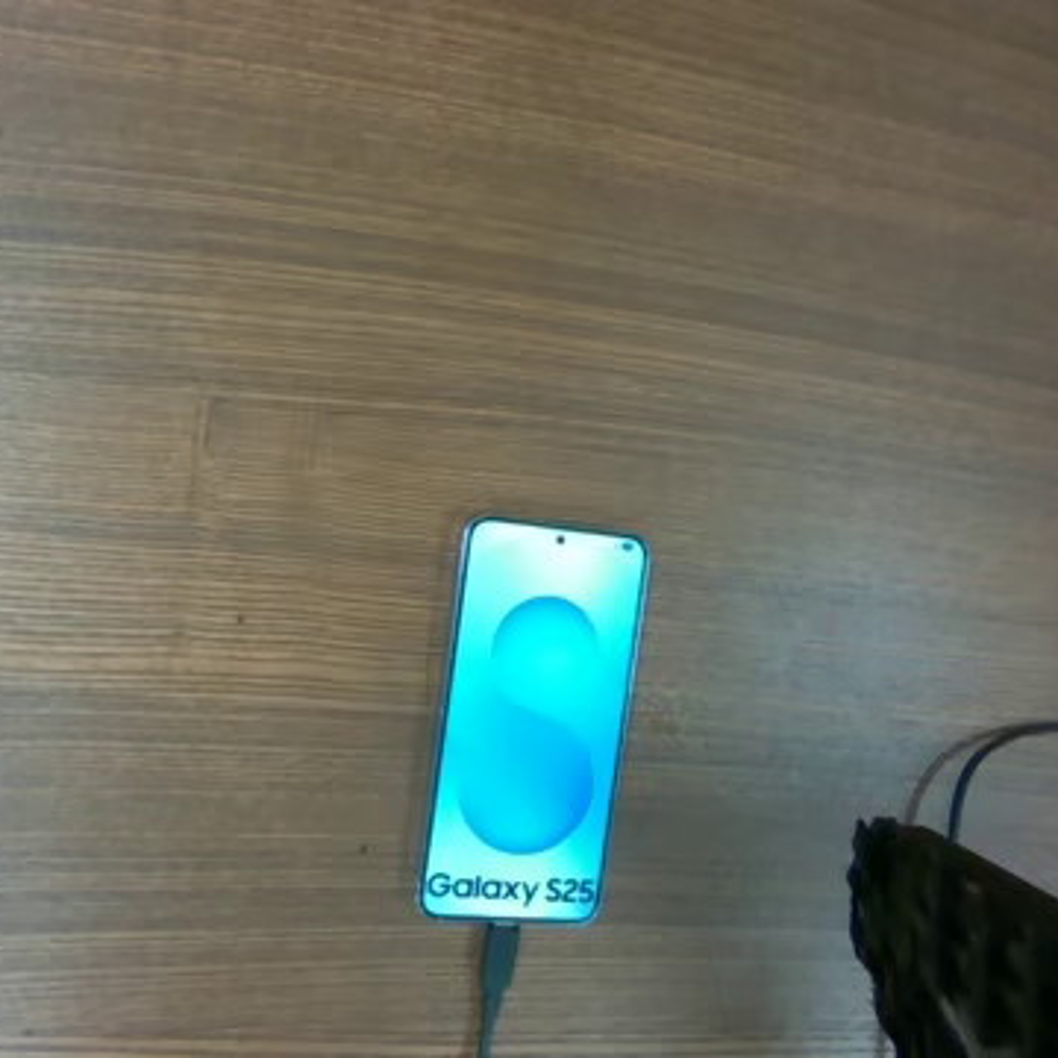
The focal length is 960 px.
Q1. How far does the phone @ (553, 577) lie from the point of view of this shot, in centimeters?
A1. Around 34.4 cm

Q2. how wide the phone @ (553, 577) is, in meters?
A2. Around 0.068 m

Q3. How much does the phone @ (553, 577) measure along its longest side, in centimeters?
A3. Around 14.3 cm

